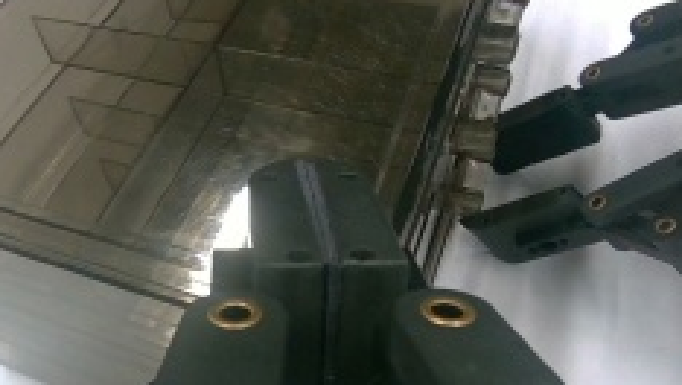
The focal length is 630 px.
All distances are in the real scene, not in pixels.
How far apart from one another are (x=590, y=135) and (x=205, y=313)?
0.195 meters

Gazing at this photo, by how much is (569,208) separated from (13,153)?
168mm

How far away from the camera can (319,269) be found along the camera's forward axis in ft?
0.270

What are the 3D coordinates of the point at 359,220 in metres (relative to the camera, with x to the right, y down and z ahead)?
(0.002, 0.004, 0.095)

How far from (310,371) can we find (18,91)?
0.145m

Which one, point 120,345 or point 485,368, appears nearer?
point 485,368

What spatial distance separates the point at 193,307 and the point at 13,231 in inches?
2.54

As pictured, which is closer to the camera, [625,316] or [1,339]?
[1,339]

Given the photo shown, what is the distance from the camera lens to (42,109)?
19.0 cm

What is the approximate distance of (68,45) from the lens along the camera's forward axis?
19.1 cm

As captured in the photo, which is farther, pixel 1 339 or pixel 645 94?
pixel 645 94

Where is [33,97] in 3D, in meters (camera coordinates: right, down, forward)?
(-0.096, -0.030, 0.188)

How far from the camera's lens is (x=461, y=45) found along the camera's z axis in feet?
0.507

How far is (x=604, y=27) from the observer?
317mm

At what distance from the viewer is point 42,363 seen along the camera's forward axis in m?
0.182

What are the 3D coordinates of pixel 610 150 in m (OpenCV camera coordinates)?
(0.106, -0.016, 0.268)

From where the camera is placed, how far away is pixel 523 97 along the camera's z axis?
28.9 centimetres

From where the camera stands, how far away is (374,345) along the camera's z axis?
85 millimetres

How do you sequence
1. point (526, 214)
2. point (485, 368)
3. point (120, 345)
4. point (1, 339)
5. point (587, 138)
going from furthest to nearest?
point (587, 138) → point (526, 214) → point (1, 339) → point (120, 345) → point (485, 368)

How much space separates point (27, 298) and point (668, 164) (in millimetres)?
169

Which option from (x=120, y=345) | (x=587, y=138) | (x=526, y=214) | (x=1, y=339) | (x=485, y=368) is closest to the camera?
(x=485, y=368)

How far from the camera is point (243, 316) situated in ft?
0.253

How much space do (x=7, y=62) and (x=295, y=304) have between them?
14.3 centimetres
